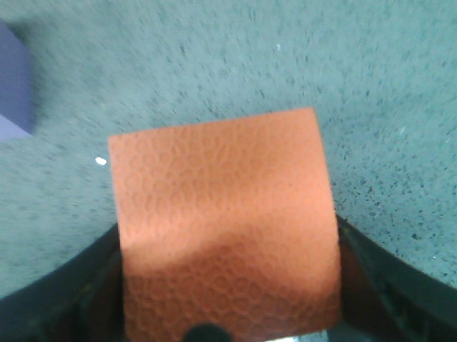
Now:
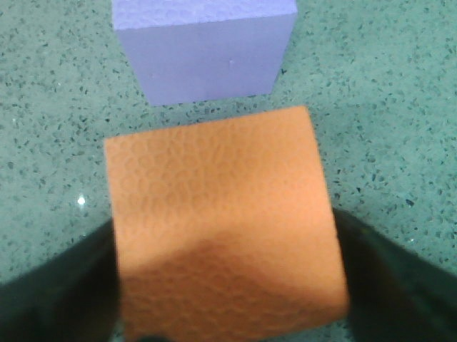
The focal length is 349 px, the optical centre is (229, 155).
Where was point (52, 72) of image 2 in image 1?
out of view
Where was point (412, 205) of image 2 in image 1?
hidden
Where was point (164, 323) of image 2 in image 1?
moved
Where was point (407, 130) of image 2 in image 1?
hidden
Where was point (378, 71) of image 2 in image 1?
[122, 115]
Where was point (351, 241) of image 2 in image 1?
on the gripper
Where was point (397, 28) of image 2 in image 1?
[143, 79]
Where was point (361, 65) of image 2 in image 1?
[110, 110]
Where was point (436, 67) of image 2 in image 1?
[169, 110]
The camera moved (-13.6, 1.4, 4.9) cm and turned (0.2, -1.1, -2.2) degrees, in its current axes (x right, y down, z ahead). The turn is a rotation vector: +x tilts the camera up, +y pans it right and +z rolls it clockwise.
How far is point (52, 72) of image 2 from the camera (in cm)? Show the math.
Same point in image 1: out of view, so can't triangulate
Depth by eye ≈ 17.2 cm
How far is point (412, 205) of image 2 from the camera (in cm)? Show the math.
Same point in image 1: hidden, so can't triangulate
Depth by eye ≈ 15.6 cm
